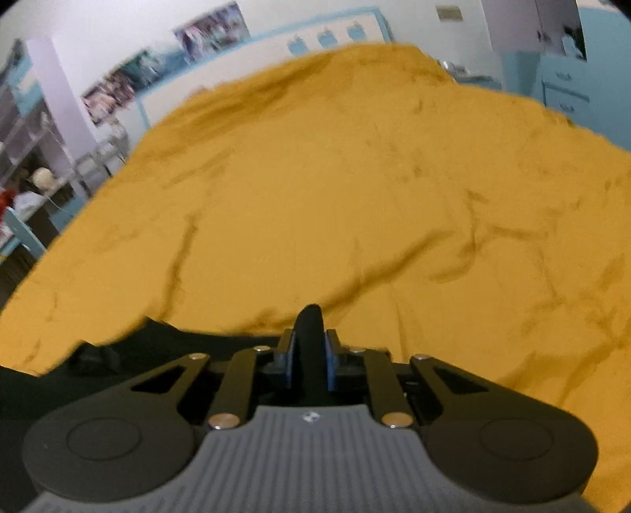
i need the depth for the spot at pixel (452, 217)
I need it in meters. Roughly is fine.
0.27 meters
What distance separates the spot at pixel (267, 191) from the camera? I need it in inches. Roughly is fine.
18 inches
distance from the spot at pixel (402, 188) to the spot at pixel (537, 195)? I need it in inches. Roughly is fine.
6 inches
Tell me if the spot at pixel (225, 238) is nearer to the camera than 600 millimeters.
yep
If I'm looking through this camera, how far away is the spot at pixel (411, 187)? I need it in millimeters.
332 millimeters
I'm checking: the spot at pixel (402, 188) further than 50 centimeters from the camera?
nope
